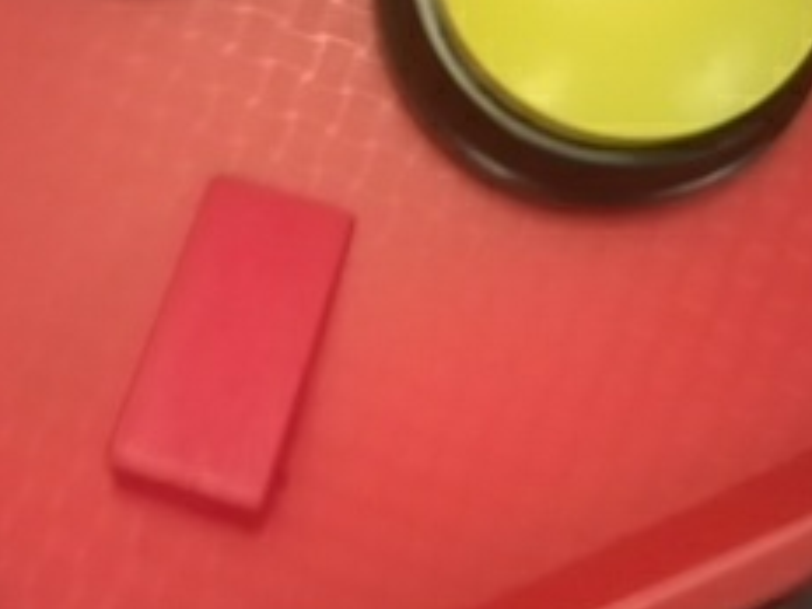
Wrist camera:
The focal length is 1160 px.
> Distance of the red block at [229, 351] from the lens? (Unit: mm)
The estimated depth of the red block at [229, 351] from the camera is 210 mm.
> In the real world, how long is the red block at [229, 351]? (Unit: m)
The estimated length of the red block at [229, 351] is 0.059 m.
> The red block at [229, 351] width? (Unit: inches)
Width-wise, the red block at [229, 351] comes in at 1.1 in.
